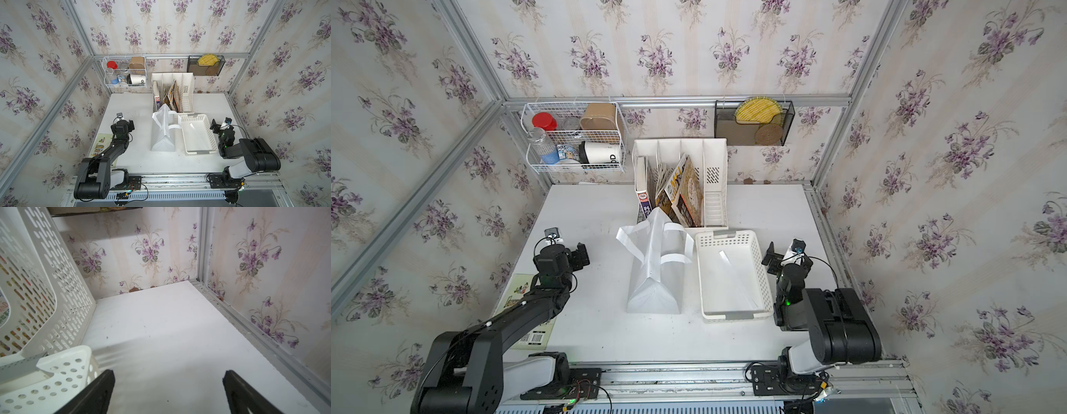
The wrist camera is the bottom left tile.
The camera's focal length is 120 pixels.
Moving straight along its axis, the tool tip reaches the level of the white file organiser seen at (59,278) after 0.19 m.
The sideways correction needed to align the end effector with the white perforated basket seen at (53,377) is 0.16 m to the left.
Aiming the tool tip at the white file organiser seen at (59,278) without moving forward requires 0.24 m to the left and 0.03 m up.
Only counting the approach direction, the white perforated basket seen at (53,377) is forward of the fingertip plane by 0.04 m.
